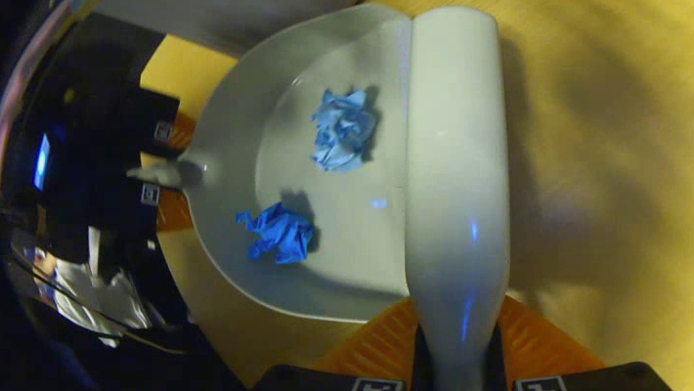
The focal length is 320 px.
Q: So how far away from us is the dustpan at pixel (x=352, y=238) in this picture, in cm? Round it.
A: 23 cm.
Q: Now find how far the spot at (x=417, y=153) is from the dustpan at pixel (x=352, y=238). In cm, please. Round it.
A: 14 cm.
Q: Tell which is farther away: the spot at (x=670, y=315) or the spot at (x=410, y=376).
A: The spot at (x=670, y=315).
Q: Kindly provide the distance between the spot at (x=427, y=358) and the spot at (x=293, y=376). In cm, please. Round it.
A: 5 cm.
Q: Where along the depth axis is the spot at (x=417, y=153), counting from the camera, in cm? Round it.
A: 10 cm.
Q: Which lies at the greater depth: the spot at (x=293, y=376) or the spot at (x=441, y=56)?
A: The spot at (x=441, y=56).
